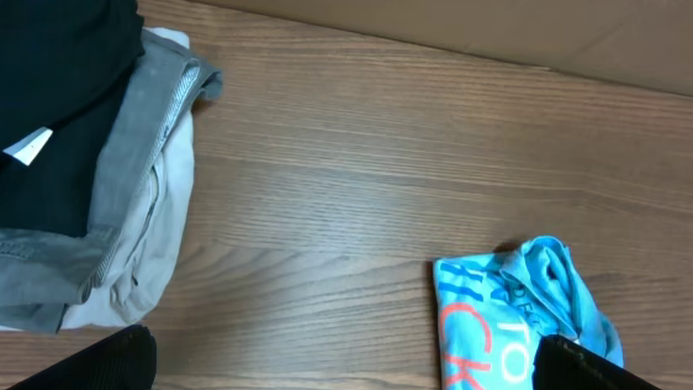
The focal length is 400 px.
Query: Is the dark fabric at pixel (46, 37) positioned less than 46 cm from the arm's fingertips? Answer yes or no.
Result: Yes
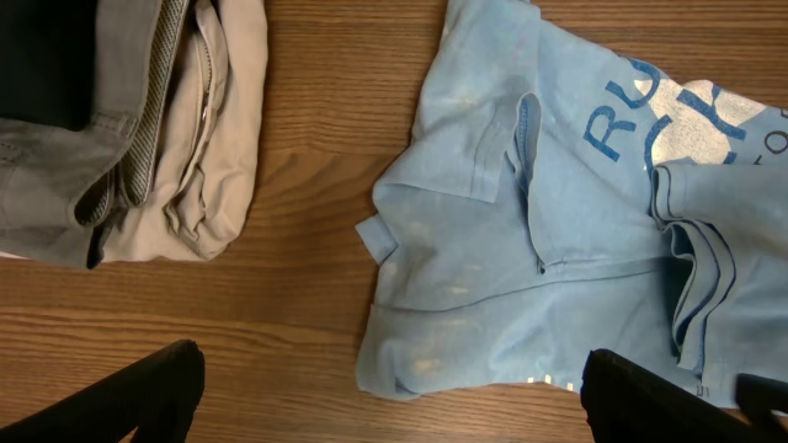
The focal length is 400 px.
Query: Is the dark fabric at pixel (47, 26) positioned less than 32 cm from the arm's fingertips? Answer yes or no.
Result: Yes
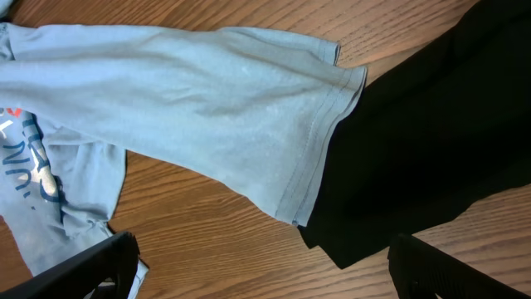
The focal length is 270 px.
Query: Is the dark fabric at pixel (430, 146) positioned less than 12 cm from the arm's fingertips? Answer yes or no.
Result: No
